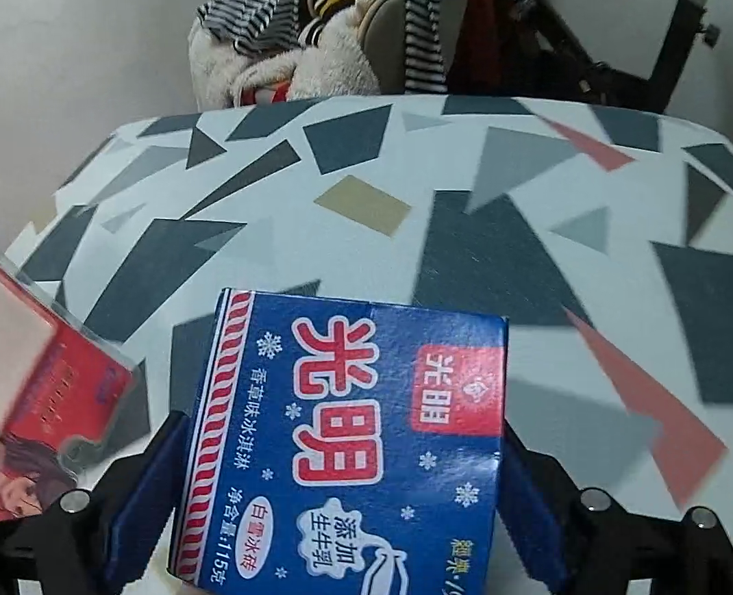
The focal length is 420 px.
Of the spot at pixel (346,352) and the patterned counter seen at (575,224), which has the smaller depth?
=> the spot at pixel (346,352)
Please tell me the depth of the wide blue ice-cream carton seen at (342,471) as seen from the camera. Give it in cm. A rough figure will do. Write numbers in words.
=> nine centimetres
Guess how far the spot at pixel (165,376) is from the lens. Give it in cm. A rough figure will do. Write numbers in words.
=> twenty-five centimetres
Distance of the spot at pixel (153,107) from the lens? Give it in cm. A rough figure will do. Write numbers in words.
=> ninety-five centimetres
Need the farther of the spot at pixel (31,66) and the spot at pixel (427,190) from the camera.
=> the spot at pixel (31,66)
